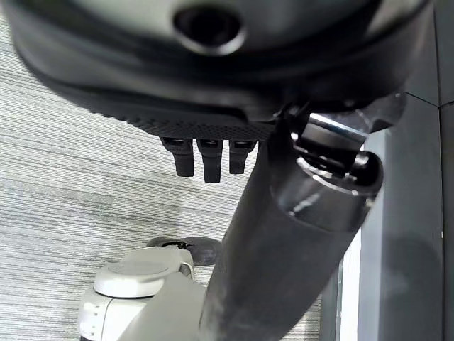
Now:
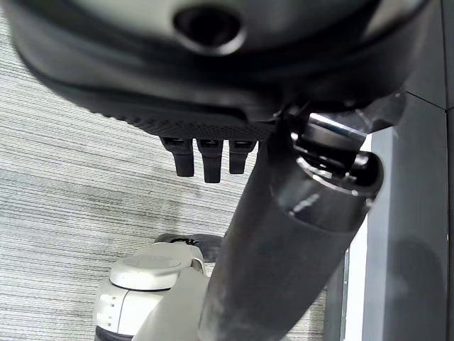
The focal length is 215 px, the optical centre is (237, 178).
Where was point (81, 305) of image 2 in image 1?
[72, 312]
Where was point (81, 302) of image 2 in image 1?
[73, 309]
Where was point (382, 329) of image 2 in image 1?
[378, 328]
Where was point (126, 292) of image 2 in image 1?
[110, 300]
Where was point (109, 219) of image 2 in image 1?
[99, 224]
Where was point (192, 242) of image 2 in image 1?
[184, 246]
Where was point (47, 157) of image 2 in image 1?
[35, 162]
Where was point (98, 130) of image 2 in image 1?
[87, 133]
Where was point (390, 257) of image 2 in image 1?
[384, 255]
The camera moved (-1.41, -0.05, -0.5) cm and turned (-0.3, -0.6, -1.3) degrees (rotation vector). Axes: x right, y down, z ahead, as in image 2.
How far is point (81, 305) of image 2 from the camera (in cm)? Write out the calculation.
Match in image 1: (72, 312)
Lens distortion: small
With the camera's turn undone = (72, 312) rotated by (0.3, 0.6, 1.3) degrees = (73, 306)
Shift in x = 73 - 81 = -8 px, too small to triangulate
Depth ≈ 47.9 cm
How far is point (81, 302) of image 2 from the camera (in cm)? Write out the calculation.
Match in image 1: (73, 309)
Lens distortion: small
With the camera's turn undone = (73, 309) rotated by (0.3, 0.6, 1.3) degrees = (74, 303)
Shift in x = 74 - 81 = -7 px, too small to triangulate
Depth ≈ 48.0 cm
